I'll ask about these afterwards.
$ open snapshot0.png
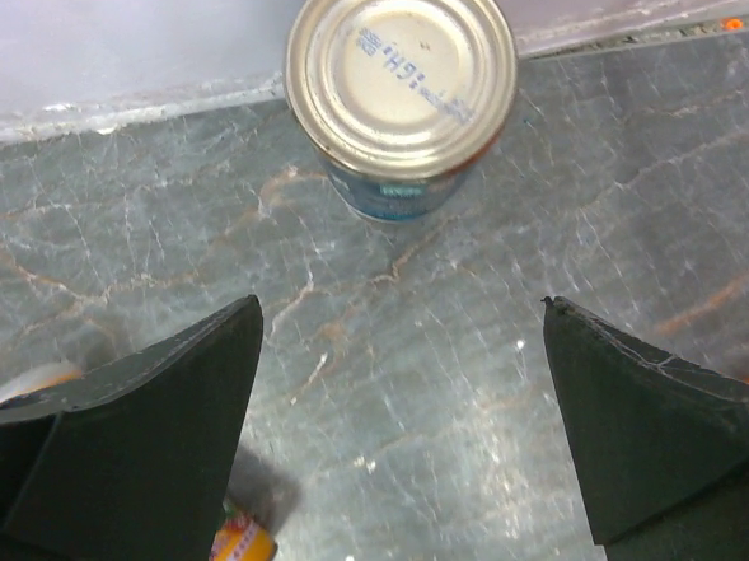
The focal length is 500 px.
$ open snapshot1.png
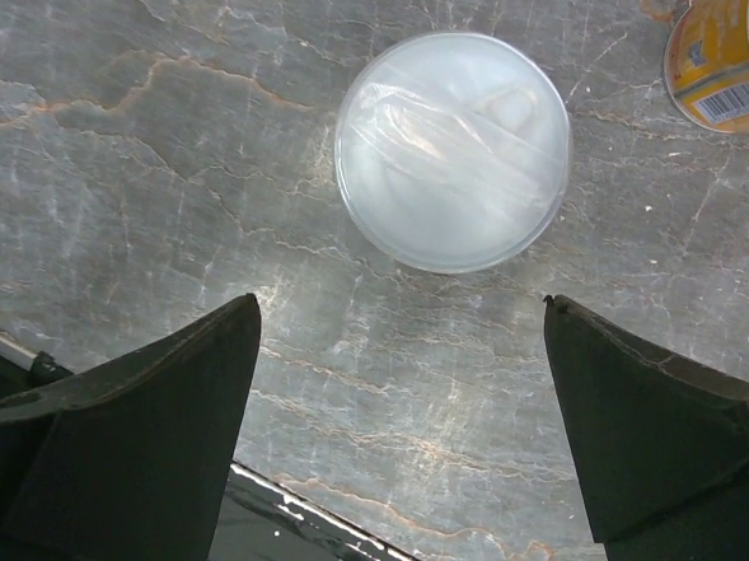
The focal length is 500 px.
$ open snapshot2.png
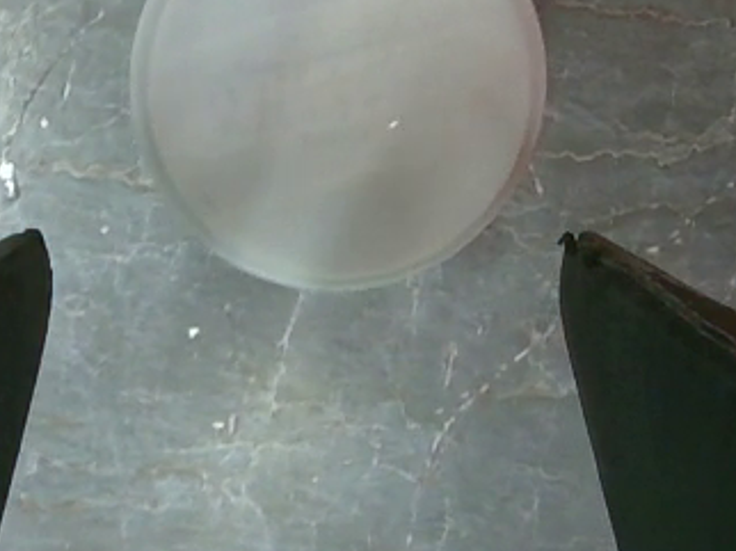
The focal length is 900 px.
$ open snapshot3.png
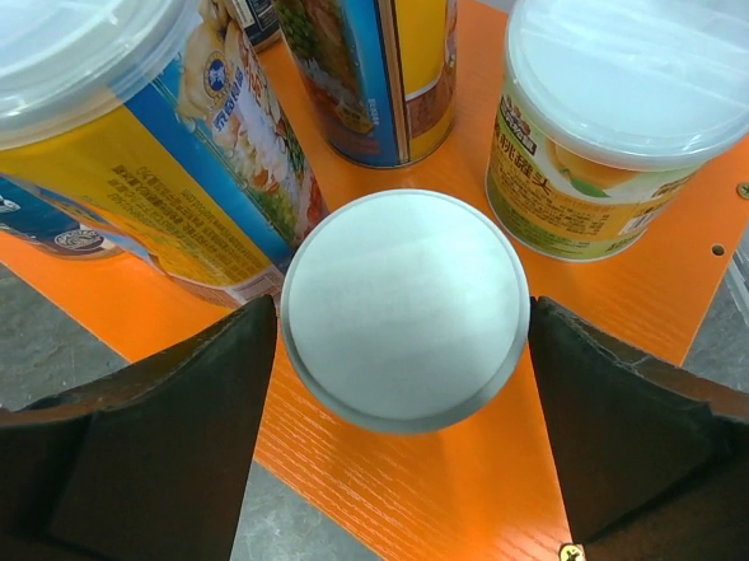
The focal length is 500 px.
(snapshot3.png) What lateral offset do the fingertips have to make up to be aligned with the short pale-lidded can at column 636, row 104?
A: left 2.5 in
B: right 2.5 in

B

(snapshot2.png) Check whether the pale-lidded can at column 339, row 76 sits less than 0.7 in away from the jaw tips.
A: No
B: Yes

A

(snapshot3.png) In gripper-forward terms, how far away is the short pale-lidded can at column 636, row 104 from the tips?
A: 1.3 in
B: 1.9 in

A

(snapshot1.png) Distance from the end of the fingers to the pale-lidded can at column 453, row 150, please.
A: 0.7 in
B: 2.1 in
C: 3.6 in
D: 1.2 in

B

